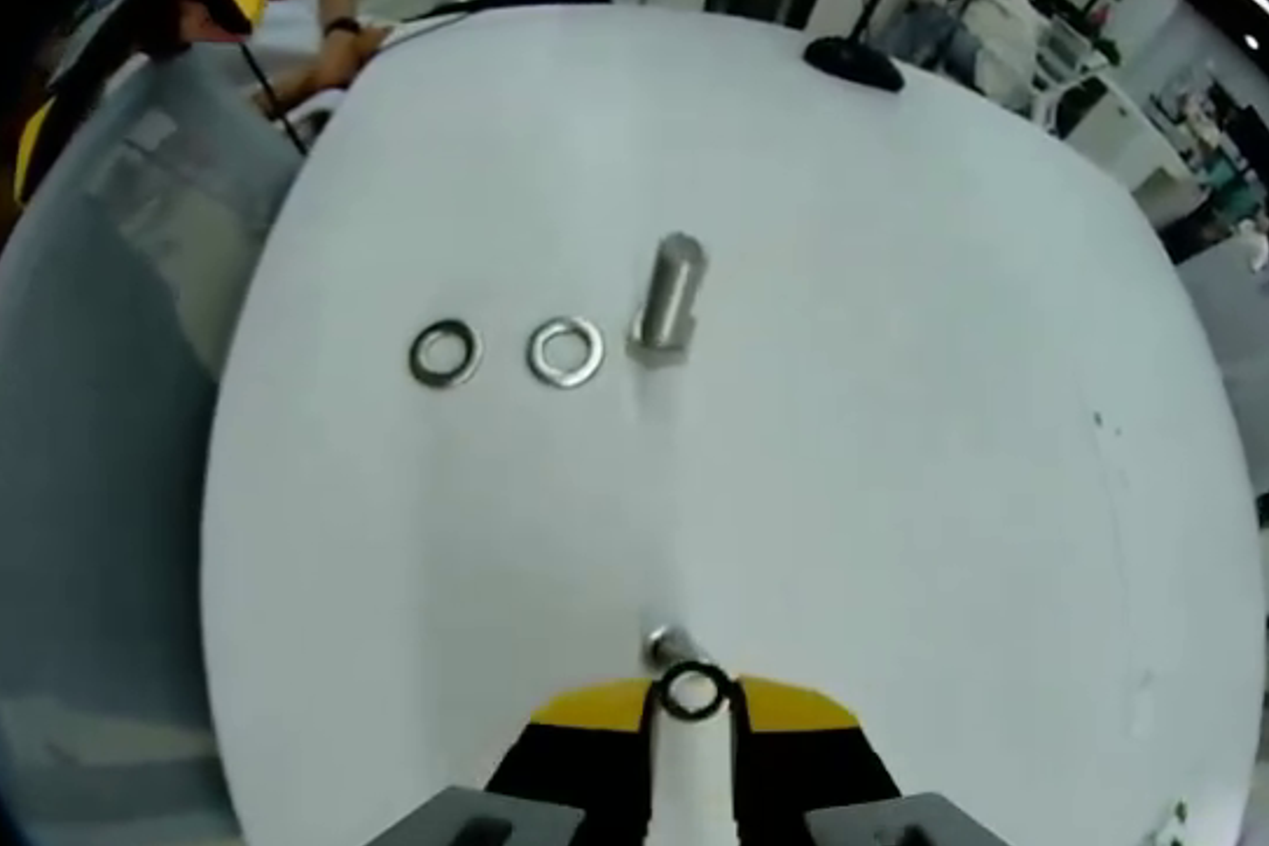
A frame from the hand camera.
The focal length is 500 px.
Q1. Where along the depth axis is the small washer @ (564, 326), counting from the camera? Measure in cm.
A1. Around 22.3 centimeters.

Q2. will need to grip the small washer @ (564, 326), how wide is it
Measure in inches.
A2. 1.3 inches or so.

